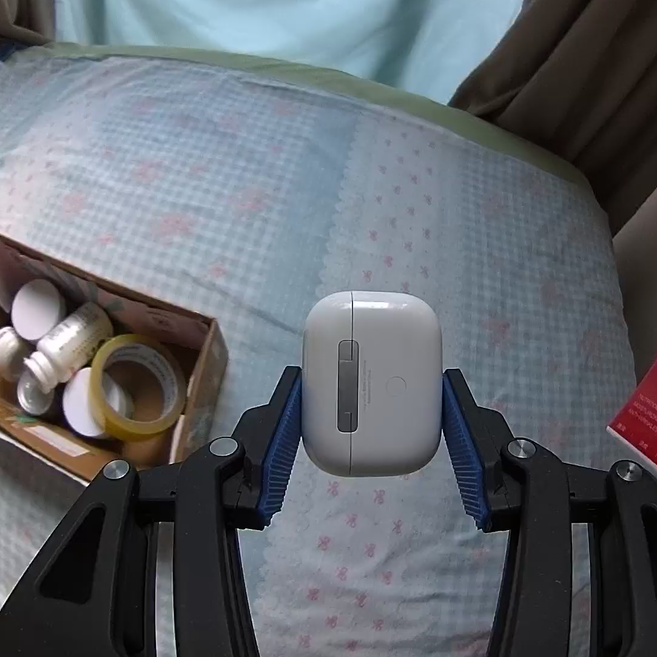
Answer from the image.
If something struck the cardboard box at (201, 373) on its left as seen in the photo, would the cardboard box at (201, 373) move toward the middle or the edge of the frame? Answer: The middle
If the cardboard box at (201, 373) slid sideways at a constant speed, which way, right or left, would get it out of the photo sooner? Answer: Left
